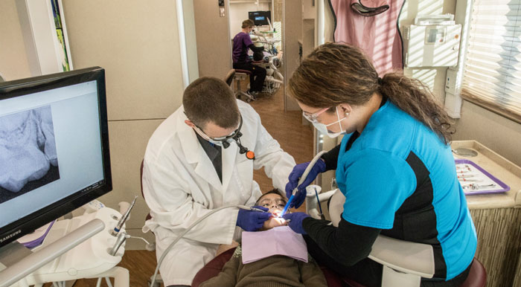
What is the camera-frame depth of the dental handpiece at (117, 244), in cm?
105.9
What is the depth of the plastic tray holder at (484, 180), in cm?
176.1
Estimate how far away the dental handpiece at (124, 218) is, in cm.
110.4
